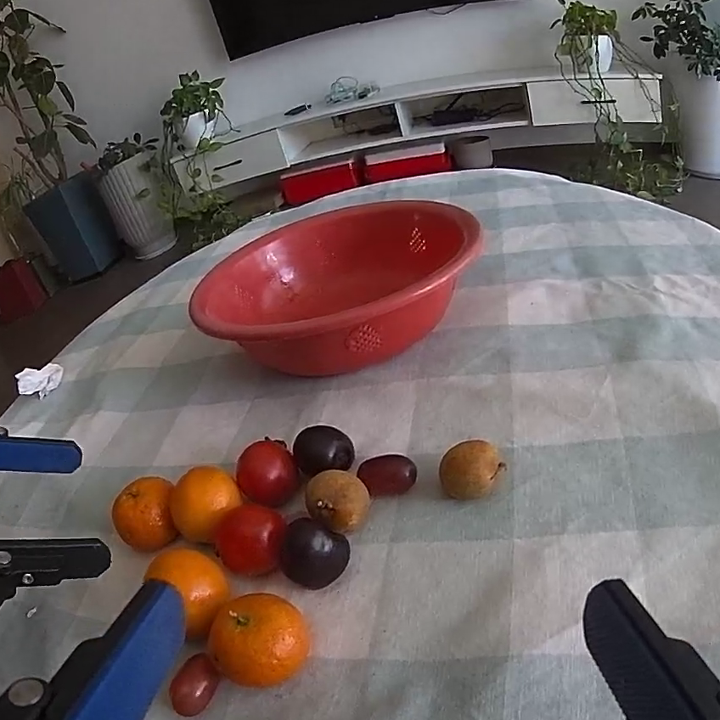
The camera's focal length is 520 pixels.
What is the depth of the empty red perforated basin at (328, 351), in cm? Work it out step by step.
Actual size ≈ 16.4 cm
Edges: (205, 333), (482, 246)
Apparent size = √((482 − 205)² + (333 − 246)²) = 290 px
Depth = focal length × actual size / apparent size = 520 × 16.4 / 290 = 29.4 cm
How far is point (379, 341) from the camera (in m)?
0.280
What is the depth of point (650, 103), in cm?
144.3
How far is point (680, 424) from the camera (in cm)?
22.4
